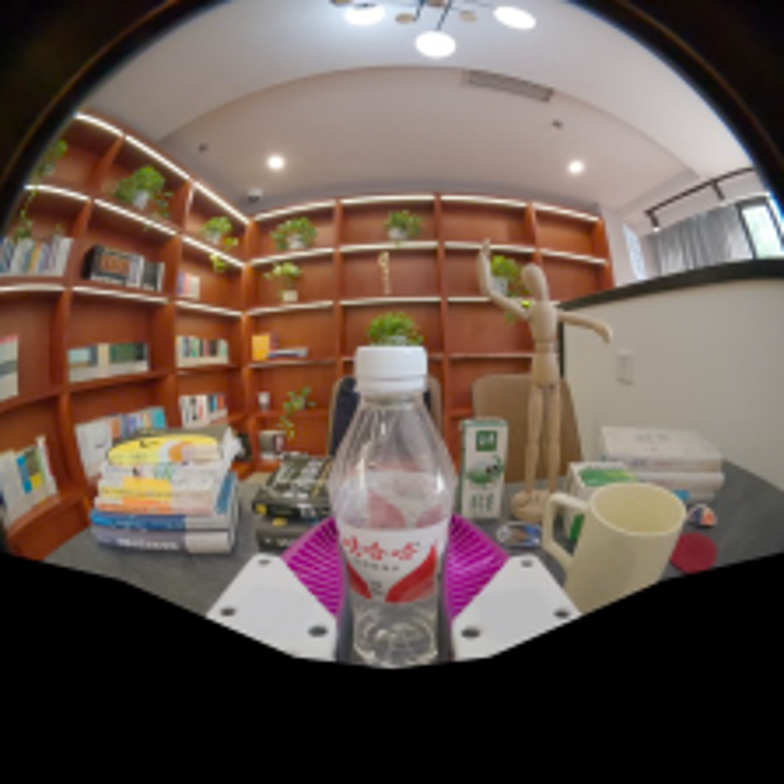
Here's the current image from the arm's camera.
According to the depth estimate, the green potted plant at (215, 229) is 180.8 centimetres from the camera.
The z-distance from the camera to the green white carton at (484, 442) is 35.5 centimetres.
